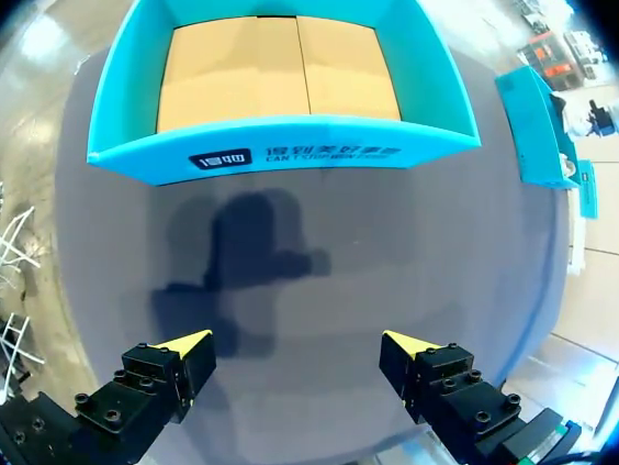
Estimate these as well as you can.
depth of pixel (440,252) (cm):
34.3
farther from camera (pixel (134,277) vs pixel (440,210)):
pixel (440,210)
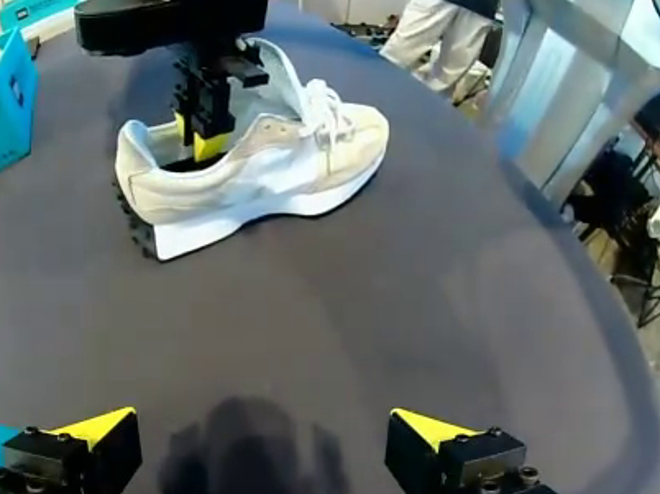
depth of pixel (179,283) (cm):
28.1
farther from camera (pixel (312,53) vs pixel (334,2)):
pixel (334,2)
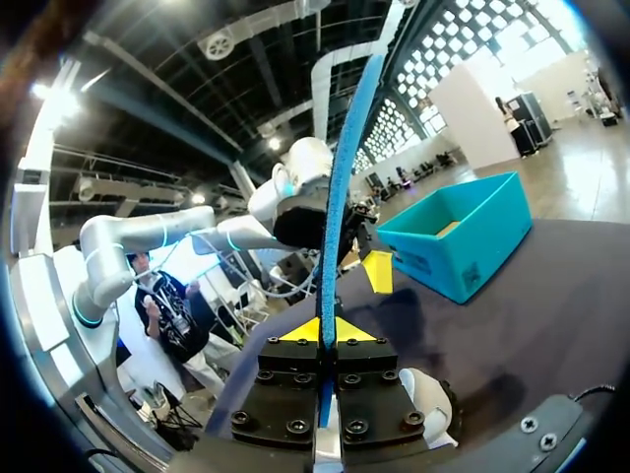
depth of pixel (206,149) (cm):
439.7
farther from camera (pixel (447,102) vs pixel (406,151)):
pixel (406,151)
